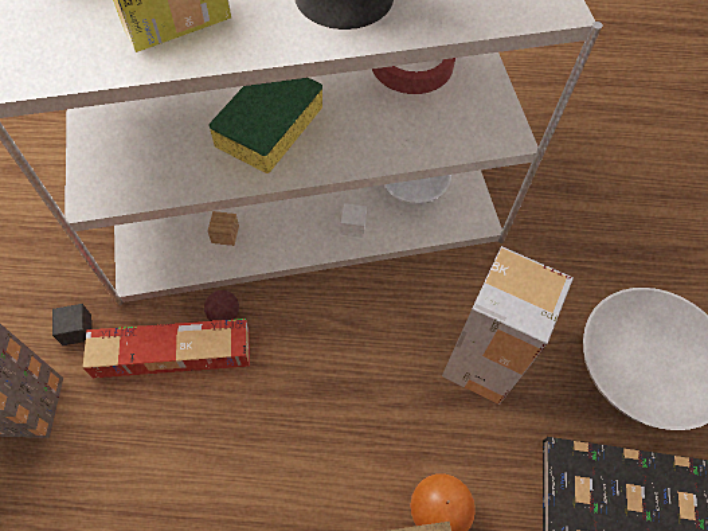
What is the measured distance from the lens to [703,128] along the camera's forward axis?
3.204ft

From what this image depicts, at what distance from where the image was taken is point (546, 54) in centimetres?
104.1

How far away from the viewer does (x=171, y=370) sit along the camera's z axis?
770mm

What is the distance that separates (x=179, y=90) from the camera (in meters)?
0.523

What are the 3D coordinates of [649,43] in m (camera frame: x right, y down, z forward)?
(0.481, -0.362, 1.058)

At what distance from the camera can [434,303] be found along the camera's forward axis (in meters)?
0.829

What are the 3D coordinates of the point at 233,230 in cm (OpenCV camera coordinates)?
(-15.5, -4.5, 82.4)

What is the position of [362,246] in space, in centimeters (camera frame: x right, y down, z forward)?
(1.0, -2.5, 84.7)

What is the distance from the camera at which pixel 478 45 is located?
1.789ft

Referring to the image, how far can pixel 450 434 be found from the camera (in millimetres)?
751

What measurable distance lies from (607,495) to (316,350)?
36.2 centimetres

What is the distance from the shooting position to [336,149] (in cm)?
70.2

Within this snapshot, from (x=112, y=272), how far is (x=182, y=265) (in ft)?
0.313

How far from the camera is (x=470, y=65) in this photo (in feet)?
2.513

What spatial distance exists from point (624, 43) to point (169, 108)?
0.751 meters
